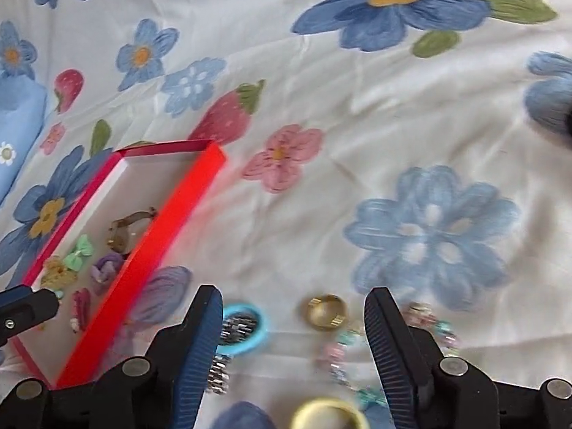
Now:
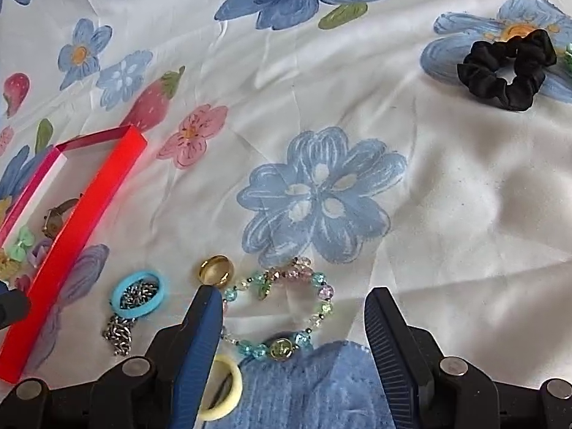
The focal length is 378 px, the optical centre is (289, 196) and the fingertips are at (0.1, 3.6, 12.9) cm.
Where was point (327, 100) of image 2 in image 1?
[435, 136]
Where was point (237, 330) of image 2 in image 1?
[355, 375]
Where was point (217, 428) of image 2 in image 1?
out of view
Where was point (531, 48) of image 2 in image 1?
out of view
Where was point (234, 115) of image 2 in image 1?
[331, 141]
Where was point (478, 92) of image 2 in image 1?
out of view
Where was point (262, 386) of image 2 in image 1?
out of view
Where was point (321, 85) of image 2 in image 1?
[426, 120]
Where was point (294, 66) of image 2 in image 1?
[391, 94]
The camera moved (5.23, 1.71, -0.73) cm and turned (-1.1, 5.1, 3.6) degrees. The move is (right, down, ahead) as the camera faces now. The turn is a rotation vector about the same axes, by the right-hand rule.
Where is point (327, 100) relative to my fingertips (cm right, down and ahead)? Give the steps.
Match in image 1: (435, 136)
Lens distortion: too large to triangulate
Depth ≈ 28.2 cm
Right of the camera ≈ 3.0 cm
Down from the camera ≈ -7.4 cm
Offset = (right, down, depth) - fingertips = (3.0, -7.4, 28.2) - (0.1, 3.6, 12.9) = (2.9, -11.0, 15.3) cm
Between the fingers? no
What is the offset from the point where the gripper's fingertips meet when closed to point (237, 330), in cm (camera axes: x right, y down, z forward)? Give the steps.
Match in image 1: (355, 375)
Lens distortion: too large to triangulate
Depth ≈ 19.1 cm
Right of the camera ≈ -2.8 cm
Down from the camera ≈ 7.1 cm
Offset = (right, down, depth) - fingertips = (-2.8, 7.1, 19.1) - (0.1, 3.6, 12.9) = (-2.9, 3.5, 6.2) cm
Between the fingers? no
